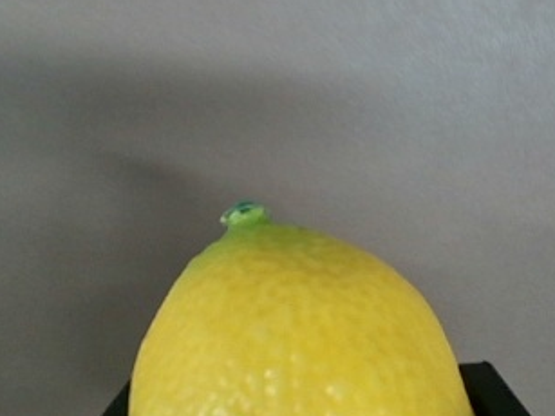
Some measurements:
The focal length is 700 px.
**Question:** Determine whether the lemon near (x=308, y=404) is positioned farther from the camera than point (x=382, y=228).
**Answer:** No

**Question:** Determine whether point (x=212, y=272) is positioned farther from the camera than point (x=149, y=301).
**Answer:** No

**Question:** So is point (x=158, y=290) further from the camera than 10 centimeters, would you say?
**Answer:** Yes

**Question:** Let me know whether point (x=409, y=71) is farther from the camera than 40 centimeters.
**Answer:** No

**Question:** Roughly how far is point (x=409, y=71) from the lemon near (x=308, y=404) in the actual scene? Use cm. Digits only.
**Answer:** 13.7

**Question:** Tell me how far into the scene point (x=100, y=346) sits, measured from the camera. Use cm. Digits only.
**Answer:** 24.4

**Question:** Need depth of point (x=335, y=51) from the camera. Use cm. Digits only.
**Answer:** 21.8

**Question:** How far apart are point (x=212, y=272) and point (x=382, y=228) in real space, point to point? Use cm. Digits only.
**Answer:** 11.1

